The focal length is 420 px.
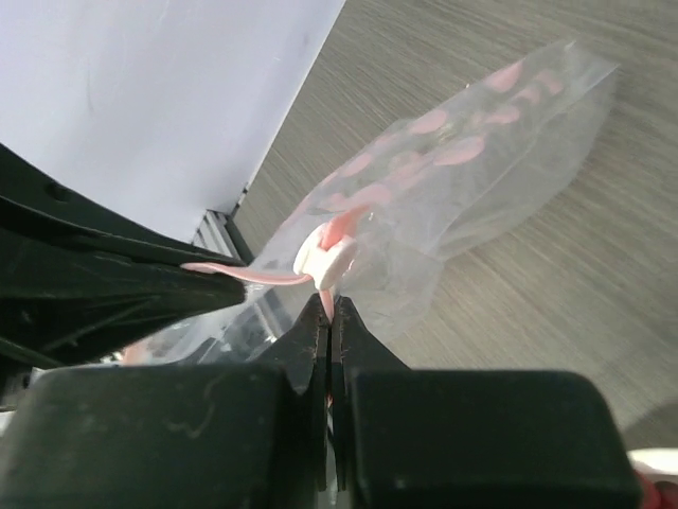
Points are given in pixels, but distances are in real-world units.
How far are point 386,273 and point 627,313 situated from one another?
189 millimetres

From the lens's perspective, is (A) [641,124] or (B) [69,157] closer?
(A) [641,124]

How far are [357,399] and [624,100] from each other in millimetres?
352

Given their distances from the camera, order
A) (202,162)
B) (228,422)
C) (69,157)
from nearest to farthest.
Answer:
(228,422)
(69,157)
(202,162)

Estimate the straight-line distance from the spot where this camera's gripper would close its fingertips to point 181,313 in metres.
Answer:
0.076

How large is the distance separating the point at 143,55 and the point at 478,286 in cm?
49.1

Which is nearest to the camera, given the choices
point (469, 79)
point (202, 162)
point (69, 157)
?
point (469, 79)

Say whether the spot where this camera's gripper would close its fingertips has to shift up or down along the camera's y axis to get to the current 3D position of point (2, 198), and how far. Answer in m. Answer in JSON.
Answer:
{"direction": "up", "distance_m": 0.035}

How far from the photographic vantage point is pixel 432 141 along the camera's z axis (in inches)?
15.73

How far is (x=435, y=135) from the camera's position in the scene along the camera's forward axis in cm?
39.9

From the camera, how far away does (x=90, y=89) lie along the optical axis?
51.6cm

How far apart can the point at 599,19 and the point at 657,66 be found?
61 millimetres

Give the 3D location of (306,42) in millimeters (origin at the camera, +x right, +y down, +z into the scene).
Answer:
(-49, -303, 593)

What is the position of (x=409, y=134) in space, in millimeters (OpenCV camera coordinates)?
(71, -123, 424)

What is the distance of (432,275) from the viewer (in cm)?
38.7

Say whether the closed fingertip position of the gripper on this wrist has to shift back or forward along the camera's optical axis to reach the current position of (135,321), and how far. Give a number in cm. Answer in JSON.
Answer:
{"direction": "forward", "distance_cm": 3.0}

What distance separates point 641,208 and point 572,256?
54 mm

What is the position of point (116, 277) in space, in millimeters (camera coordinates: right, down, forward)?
(-81, 8, 149)

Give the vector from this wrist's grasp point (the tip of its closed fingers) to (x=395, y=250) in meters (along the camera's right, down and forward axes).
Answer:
(0.054, -0.021, 0.240)

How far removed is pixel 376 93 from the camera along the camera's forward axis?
47.1cm

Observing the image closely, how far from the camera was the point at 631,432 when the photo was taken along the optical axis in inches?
10.75

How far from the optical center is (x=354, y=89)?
49.8cm

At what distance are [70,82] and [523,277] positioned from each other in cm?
55.5

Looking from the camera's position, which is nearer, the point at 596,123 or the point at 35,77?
the point at 596,123

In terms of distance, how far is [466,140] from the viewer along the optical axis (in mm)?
371

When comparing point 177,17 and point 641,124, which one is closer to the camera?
point 641,124

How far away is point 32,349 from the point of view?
0.153 metres
